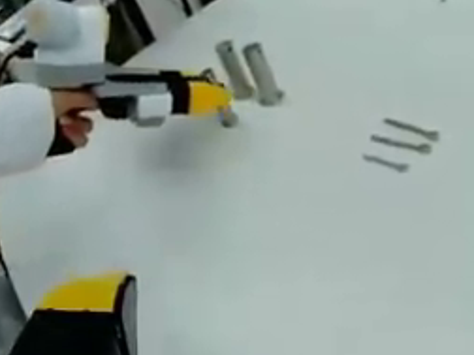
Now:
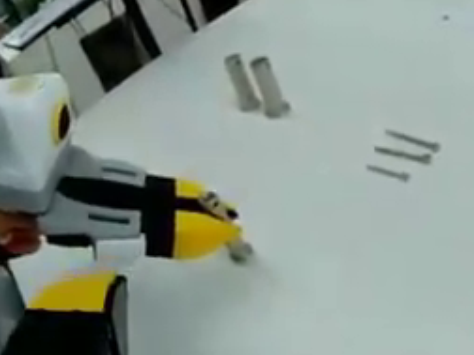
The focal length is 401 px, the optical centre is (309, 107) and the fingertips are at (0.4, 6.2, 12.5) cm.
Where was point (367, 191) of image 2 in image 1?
[363, 182]
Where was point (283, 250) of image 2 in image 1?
[278, 245]
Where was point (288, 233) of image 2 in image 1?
[283, 228]
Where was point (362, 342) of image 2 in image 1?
[358, 341]
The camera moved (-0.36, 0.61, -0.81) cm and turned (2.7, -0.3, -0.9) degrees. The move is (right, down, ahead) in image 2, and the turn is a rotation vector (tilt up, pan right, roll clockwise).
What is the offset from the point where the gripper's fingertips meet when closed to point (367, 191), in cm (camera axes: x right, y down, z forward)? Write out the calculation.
Same point in image 1: (363, 182)
Lens distortion: too large to triangulate
Depth ≈ 30.2 cm
Right of the camera ≈ 4.5 cm
Down from the camera ≈ 6.5 cm
Offset = (right, down, depth) − fingertips = (4.5, 6.5, 30.2) − (0.4, 6.2, 12.5) = (4.1, 0.3, 17.7) cm
Between the fingers? no
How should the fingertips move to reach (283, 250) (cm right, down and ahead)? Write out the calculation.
Same point in image 1: (278, 245)
Lens distortion: too large to triangulate
Depth ≈ 27.5 cm
Right of the camera ≈ -1.9 cm
Down from the camera ≈ 10.4 cm
Offset = (right, down, depth) − fingertips = (-1.9, 10.4, 27.5) − (0.4, 6.2, 12.5) = (-2.3, 4.2, 15.0) cm
Between the fingers? no
